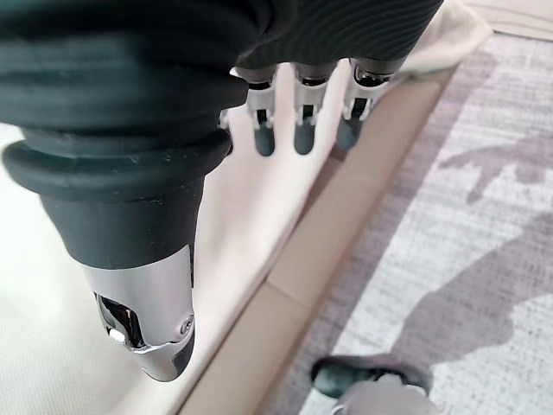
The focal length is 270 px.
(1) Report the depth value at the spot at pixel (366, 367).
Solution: 0.530 m
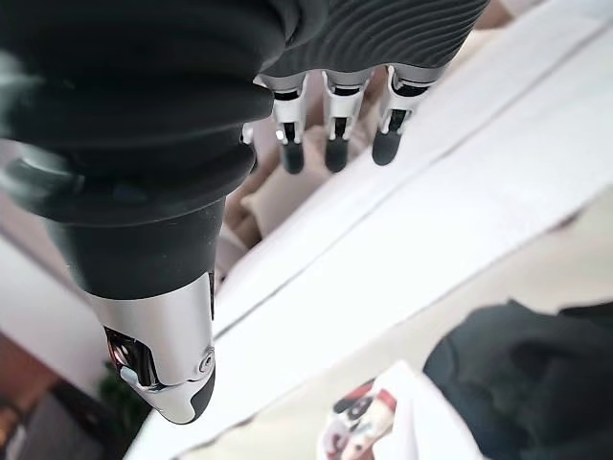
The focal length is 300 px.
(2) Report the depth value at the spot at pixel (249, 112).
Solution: 0.063 m
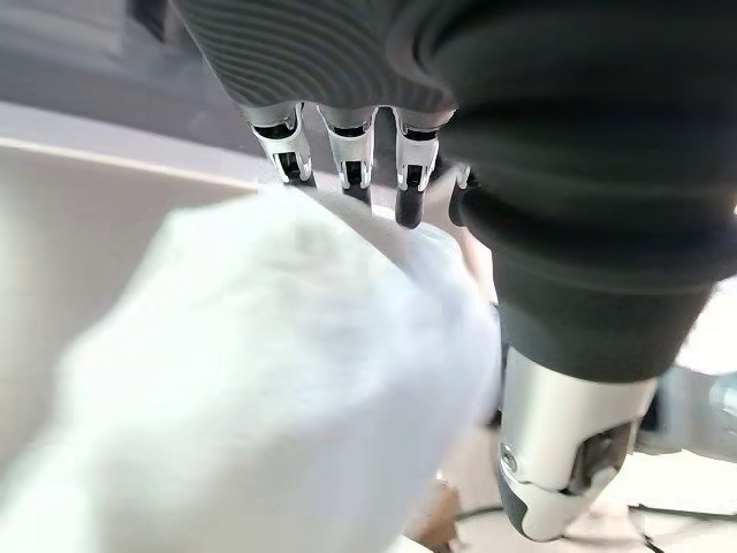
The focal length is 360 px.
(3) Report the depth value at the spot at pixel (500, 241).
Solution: 0.070 m
